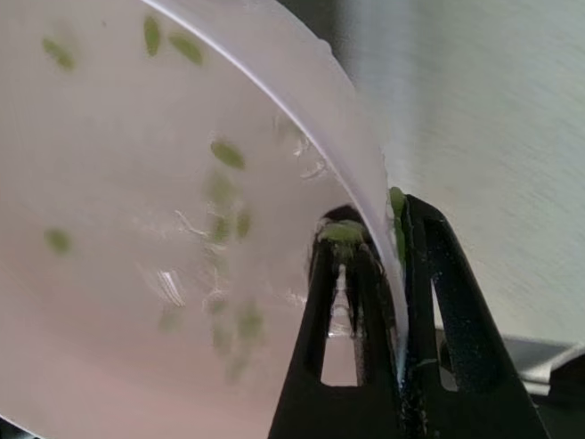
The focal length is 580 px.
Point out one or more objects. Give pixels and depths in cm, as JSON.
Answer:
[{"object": "pink bowl", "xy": [27, 229], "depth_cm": 15.5}]

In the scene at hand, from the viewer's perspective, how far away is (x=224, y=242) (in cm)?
16.0

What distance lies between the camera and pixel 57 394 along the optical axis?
149 mm

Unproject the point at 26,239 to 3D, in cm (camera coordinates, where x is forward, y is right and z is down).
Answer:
(15.5, -7.0, 0.5)

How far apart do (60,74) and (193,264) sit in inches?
2.29

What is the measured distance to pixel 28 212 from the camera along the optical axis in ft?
0.504

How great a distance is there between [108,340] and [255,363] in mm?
40

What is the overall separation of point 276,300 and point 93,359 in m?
0.051

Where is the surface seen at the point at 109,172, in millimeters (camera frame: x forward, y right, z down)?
(156, -48, -13)

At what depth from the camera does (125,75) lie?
0.141 meters

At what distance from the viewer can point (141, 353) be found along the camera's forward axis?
6.18 inches

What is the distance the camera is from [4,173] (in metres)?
0.150

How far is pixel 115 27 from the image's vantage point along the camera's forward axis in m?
0.133

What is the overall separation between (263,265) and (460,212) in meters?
0.265

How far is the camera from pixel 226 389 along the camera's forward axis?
15.2 cm
